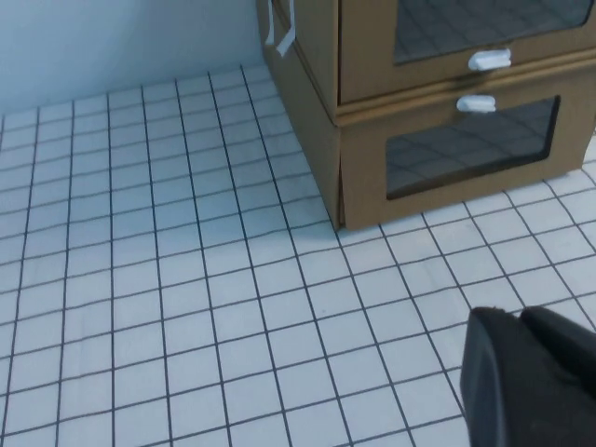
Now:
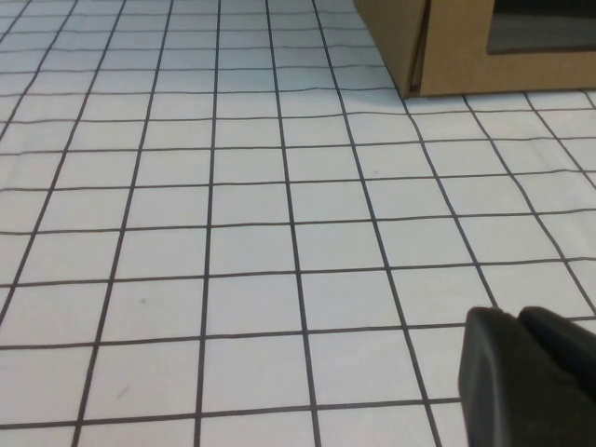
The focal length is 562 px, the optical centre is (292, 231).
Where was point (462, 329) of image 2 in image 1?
[384, 437]
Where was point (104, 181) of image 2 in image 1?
[146, 354]
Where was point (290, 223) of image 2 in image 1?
[273, 369]
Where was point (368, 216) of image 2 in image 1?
[322, 354]
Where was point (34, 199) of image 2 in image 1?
[105, 380]
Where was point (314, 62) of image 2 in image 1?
[268, 201]
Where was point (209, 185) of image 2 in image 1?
[215, 345]
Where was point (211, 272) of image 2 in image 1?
[230, 421]
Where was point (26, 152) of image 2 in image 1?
[86, 337]
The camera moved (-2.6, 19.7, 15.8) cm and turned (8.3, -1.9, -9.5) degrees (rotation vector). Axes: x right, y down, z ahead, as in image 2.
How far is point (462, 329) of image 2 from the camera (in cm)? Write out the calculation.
In image 1: (384, 437)
Lens distortion: small
Corrected for the turn = (384, 437) rotated by (-8.3, 1.9, 9.5) degrees = (365, 552)
Parallax in y = 552 − 329 = 223 px
Pixels from centre = 552 − 231 = 321 px
Depth = (focal length × move down − pixels from centre × move ahead) ÷ parallax = (562 × 19.7 − 321 × 15.8) ÷ 223 = (11071.4 − 5071.8) ÷ 223 = 5999.6 ÷ 223 = 26.9 cm
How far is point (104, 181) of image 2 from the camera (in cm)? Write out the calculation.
In image 1: (146, 354)
Lens distortion: small
Corrected for the turn = (146, 354) rotated by (-8.3, 1.9, 9.5) degrees = (135, 415)
Parallax in y = 415 − 181 = 234 px
Pixels from centre = 415 − 231 = 184 px
Depth = (focal length × move down − pixels from centre × move ahead) ÷ parallax = (562 × 19.7 − 184 × 15.8) ÷ 234 = (11071.4 − 2907.2) ÷ 234 = 8164.2 ÷ 234 = 34.9 cm
